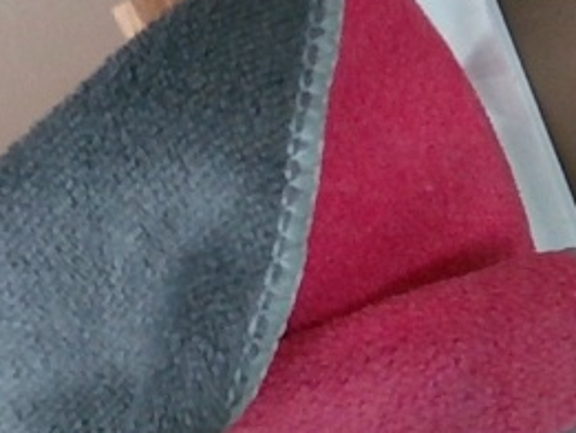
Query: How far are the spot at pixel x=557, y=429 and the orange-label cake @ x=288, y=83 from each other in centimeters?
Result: Orange-label cake not visible.
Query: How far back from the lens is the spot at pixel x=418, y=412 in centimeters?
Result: 16cm.
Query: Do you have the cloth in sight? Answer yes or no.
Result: Yes.
